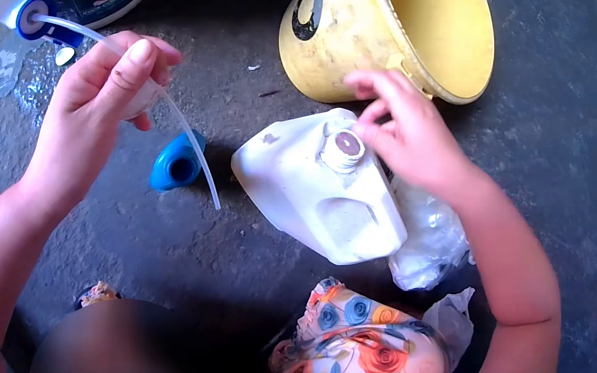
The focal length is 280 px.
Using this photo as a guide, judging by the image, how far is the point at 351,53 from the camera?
319 mm

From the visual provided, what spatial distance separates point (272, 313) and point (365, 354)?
0.305 metres

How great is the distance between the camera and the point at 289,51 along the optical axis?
43.8 cm

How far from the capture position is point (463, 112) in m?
0.595

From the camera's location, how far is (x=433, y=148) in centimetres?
18.8

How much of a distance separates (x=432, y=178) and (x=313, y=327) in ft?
1.215

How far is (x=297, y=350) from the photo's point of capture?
1.419 ft

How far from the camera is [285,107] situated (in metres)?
0.503

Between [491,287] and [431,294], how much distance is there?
0.544 m

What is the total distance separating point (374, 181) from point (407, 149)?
0.080 meters

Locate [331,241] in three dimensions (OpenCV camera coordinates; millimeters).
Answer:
(39, 64, 314)

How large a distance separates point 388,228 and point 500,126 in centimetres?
48.3

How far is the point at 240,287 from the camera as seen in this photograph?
49.6cm

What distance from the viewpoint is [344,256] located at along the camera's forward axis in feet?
1.055

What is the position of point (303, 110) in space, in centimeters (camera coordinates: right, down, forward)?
(1.0, -14.9, 52.1)

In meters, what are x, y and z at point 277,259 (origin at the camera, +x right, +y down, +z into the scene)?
(-0.041, 0.145, 0.530)

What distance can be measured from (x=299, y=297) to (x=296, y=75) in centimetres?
44.5

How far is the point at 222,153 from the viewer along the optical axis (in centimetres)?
47.6
